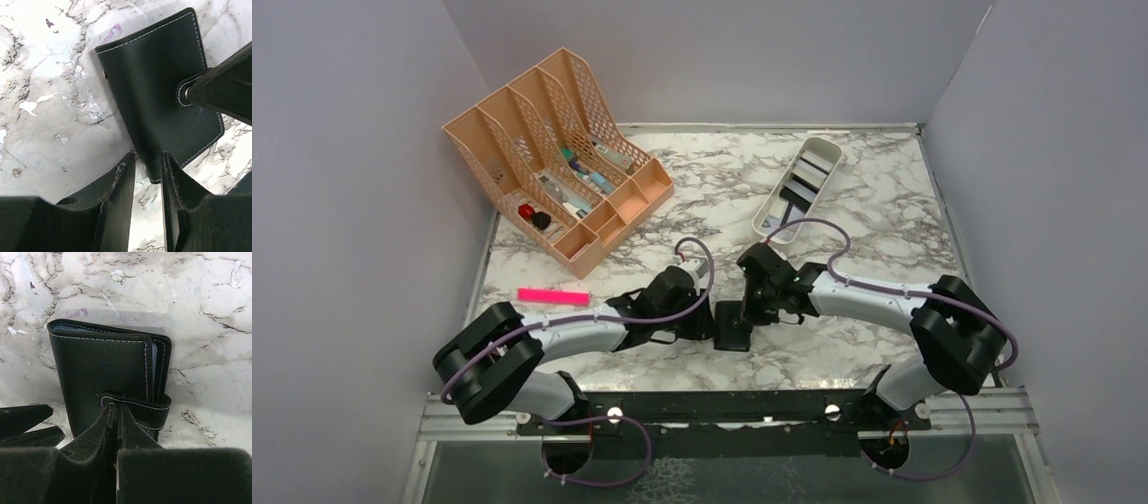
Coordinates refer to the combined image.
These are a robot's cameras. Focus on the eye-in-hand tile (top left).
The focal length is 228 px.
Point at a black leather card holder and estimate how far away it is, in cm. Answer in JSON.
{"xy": [156, 89], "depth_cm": 14.9}
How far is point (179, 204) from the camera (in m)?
0.07
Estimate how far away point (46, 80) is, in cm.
12.7
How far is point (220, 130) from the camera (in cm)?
19.7
